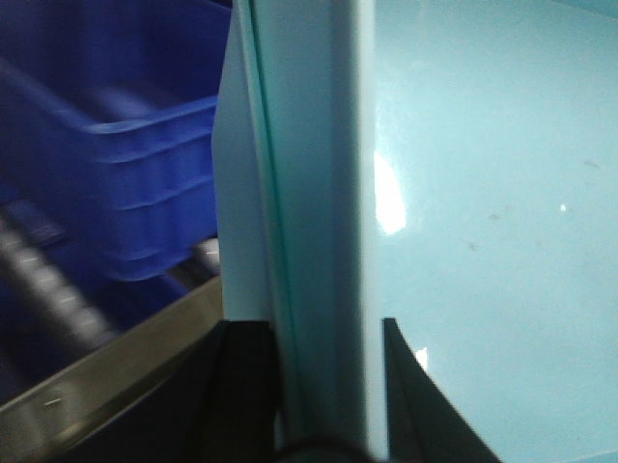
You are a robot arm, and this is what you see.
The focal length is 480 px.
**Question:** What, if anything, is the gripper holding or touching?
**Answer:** It seems to be at the pale blue bin's wall

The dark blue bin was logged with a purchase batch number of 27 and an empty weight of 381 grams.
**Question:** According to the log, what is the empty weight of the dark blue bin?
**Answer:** 381 grams

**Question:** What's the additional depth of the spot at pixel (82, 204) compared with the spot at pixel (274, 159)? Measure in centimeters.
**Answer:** 35.8cm.

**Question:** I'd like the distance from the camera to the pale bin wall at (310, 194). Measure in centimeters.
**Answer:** 9.0cm.

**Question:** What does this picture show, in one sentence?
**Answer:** A close-up wrist-camera view of the edge of a pale cyan-blue bin with dark gripper parts at the bottom, and a blurry dark blue bin and metallic rails in the background.

